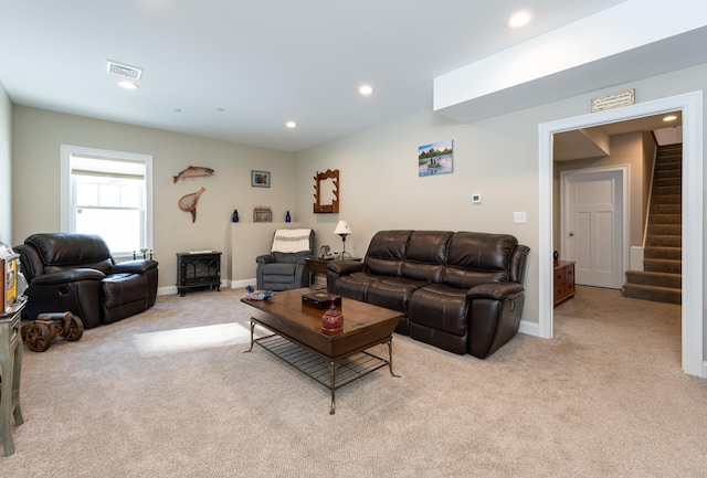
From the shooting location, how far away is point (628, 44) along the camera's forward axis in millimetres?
2205

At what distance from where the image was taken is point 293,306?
2.68 m

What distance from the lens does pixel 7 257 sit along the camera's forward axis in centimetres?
155

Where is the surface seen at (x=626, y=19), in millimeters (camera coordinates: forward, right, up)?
(2209, 1853, 1490)

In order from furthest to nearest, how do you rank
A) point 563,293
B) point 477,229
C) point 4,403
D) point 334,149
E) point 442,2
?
1. point 334,149
2. point 563,293
3. point 477,229
4. point 442,2
5. point 4,403

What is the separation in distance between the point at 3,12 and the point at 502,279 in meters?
4.45

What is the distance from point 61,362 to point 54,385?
0.48 meters

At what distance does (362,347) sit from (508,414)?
97 centimetres

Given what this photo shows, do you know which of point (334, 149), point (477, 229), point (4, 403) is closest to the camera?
point (4, 403)

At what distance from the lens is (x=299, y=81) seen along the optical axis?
11.2 feet

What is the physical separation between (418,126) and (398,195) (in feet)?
3.18

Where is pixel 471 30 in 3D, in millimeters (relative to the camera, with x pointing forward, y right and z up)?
(2527, 912, 1619)

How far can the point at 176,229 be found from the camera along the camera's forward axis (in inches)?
210

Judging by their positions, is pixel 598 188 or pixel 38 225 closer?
pixel 38 225

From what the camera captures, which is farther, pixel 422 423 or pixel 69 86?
pixel 69 86

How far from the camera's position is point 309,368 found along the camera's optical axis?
2.54m

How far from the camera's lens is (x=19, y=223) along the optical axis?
4.14 meters

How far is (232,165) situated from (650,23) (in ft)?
18.5

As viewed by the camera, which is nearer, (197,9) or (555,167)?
(197,9)

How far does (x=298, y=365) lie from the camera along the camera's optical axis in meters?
2.60

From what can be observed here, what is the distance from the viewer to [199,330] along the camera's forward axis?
3447mm

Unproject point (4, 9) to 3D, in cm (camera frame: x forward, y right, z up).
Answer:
(227, -242, 160)

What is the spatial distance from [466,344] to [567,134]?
3.28 meters
